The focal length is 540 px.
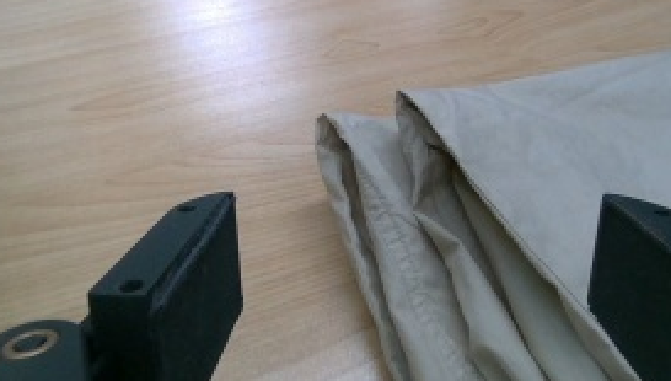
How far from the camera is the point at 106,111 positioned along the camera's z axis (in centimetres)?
25.4

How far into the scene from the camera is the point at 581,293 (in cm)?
13.5

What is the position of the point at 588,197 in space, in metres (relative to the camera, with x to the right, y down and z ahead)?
(0.081, 0.002, 0.166)

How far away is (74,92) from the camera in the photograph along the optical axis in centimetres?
26.5

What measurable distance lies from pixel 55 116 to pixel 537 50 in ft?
0.812

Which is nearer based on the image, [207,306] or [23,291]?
[207,306]

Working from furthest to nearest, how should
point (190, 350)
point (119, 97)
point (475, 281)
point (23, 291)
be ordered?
point (119, 97) > point (23, 291) > point (475, 281) > point (190, 350)

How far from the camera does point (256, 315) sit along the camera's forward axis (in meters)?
0.180

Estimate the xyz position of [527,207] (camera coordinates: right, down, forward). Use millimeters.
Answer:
(57, 5, 156)

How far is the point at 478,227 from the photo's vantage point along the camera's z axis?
17.1 cm

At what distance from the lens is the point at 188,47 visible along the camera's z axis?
29.1 centimetres

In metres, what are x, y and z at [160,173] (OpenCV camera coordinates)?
(-0.072, -0.007, 0.226)

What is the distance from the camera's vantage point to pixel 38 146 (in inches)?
9.35

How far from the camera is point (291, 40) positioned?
11.67 inches

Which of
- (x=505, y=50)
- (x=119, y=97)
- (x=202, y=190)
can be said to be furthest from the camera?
(x=505, y=50)

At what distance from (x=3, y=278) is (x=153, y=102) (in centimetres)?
10.3

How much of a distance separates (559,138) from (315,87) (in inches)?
4.95

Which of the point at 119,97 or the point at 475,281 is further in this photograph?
the point at 119,97

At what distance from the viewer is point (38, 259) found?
19.7 cm

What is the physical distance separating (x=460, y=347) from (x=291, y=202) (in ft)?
0.298

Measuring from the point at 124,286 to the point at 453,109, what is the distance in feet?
0.421

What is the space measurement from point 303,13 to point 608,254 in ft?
0.888

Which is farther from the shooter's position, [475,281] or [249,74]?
[249,74]
